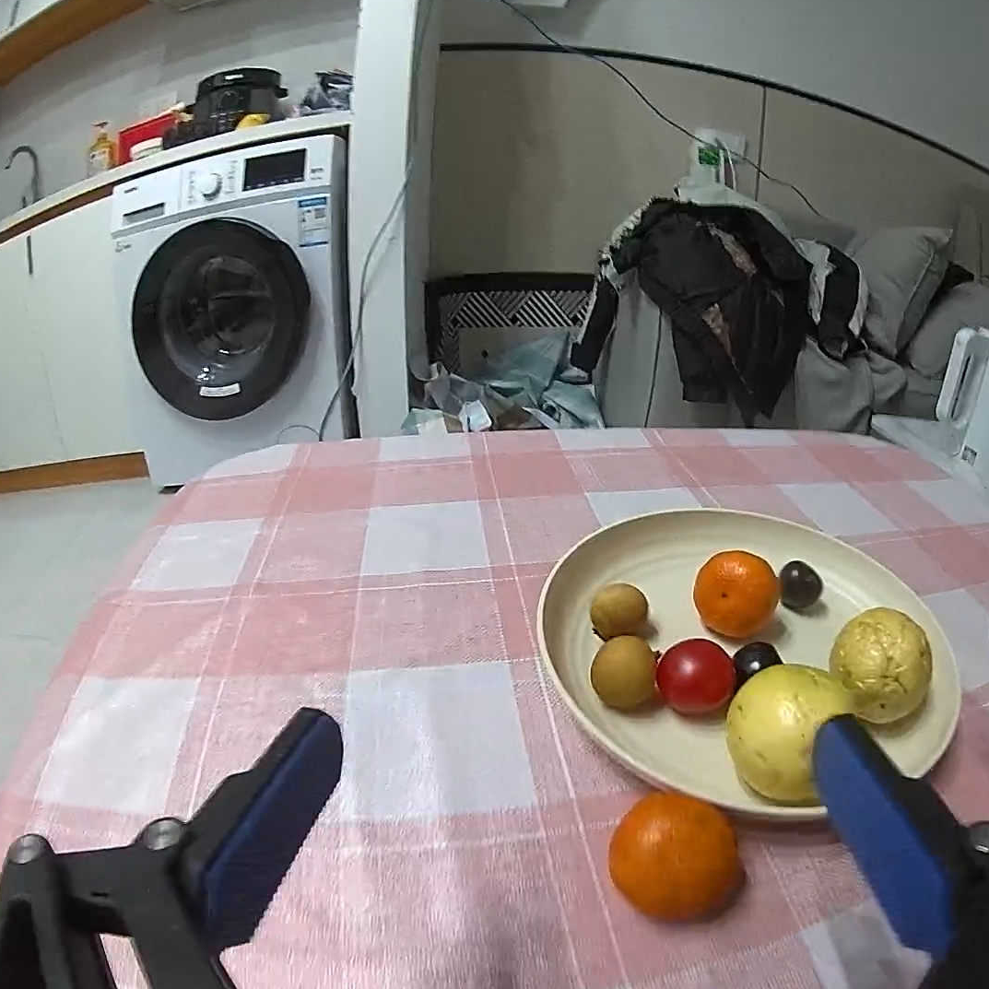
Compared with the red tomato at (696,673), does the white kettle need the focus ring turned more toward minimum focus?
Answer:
No
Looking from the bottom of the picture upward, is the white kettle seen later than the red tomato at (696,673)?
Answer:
Yes
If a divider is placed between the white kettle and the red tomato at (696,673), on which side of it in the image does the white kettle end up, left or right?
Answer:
Right
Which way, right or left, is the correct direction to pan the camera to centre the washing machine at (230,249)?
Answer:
Left
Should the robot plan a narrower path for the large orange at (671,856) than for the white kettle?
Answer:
Yes
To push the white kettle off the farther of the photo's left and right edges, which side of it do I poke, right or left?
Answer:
Right
